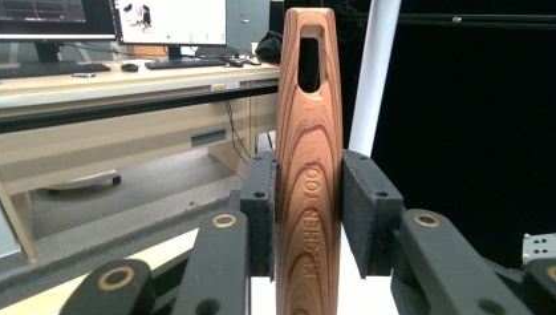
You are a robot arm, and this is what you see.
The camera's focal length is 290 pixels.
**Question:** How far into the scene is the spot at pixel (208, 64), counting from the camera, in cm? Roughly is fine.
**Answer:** 167 centimeters

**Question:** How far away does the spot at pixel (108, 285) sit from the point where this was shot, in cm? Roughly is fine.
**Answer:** 5 centimeters

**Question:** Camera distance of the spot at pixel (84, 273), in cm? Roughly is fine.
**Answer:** 121 centimeters

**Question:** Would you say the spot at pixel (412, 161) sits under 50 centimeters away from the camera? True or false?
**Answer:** False

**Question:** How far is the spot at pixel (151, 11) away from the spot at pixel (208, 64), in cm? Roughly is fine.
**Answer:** 39 centimeters

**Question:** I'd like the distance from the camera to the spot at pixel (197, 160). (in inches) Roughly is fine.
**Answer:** 85 inches

